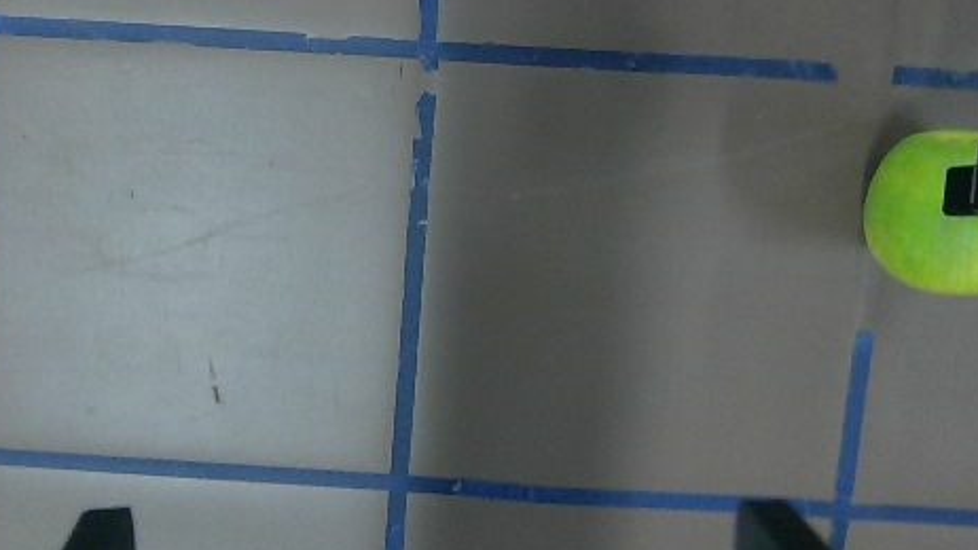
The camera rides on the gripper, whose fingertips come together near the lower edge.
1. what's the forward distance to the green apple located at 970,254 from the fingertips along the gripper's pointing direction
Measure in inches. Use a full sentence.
The remaining forward travel before the fingers are even with the green apple located at 970,254 is 11.2 in.
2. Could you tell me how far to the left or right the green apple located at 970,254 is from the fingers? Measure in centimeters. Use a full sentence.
Laterally, the green apple located at 970,254 lies away from the gripper tips by 26.3 cm to the right.
